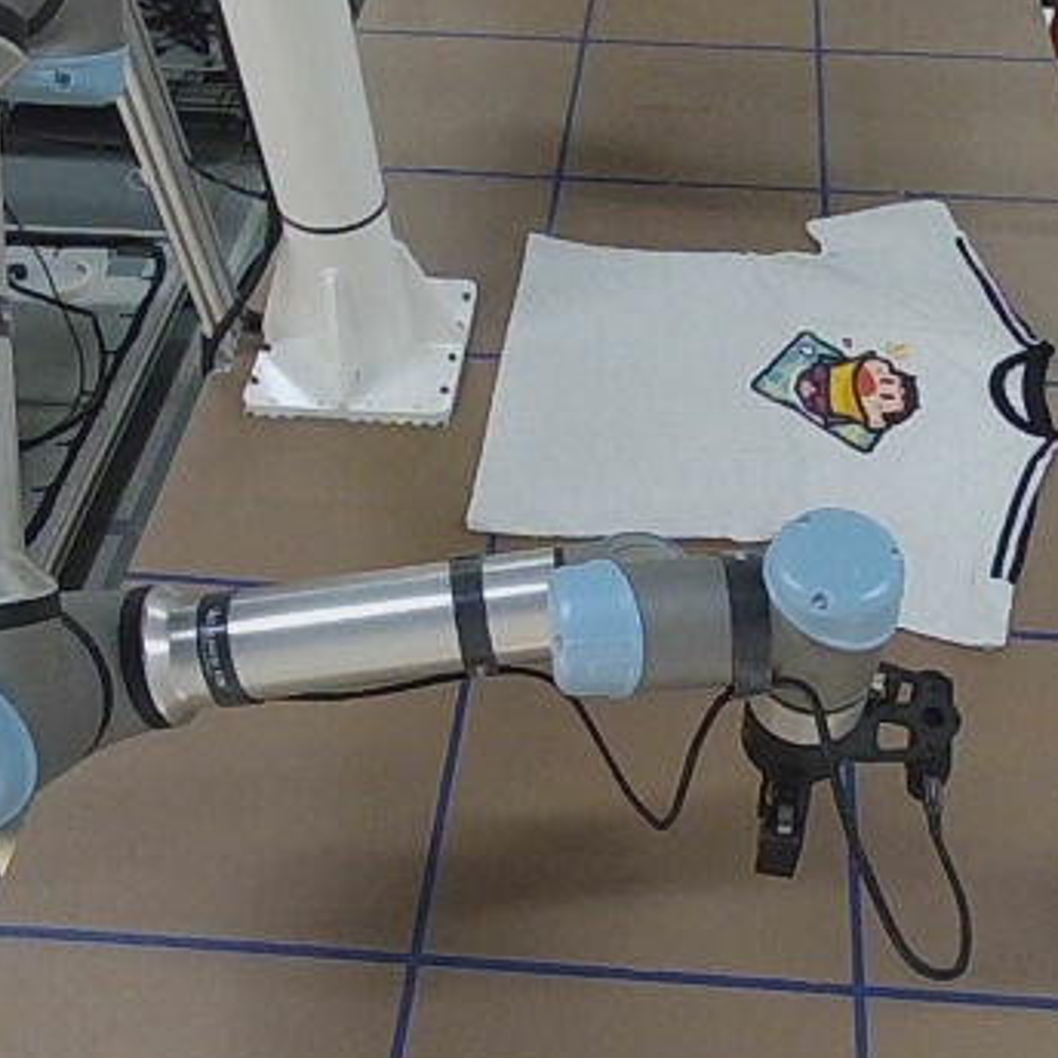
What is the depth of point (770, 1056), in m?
0.976
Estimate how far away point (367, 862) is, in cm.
107.5
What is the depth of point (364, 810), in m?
1.106
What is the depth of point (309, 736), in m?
1.153
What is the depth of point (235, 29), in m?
1.098
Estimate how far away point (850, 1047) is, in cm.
98.0
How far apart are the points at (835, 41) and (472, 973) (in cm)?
170.1
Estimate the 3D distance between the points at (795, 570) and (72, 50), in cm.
51.3
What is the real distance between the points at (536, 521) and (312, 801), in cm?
41.0
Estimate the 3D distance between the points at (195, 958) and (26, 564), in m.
0.525
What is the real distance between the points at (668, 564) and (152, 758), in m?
0.733
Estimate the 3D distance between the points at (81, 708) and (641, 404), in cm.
90.4
